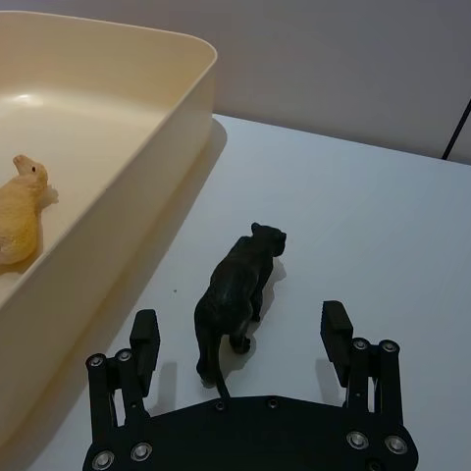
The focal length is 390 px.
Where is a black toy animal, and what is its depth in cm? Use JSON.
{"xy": [230, 303], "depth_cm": 17.0}
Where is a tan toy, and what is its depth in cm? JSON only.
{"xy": [8, 223], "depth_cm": 23.4}
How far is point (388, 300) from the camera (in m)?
0.235
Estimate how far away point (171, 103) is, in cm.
36.5
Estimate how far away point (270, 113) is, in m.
0.383
